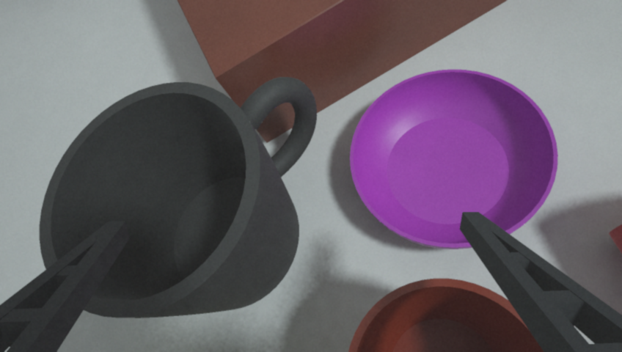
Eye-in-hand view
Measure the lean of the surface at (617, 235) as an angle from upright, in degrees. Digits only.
3
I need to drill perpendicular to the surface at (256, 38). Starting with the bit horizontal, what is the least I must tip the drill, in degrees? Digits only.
90
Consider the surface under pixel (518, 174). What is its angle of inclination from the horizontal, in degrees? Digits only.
32
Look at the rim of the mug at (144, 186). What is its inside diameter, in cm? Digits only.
7.5
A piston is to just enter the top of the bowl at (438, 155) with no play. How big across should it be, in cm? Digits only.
7.7
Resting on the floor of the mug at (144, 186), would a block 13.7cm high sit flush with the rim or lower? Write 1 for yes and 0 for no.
0
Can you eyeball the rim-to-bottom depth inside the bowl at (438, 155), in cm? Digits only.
1.8
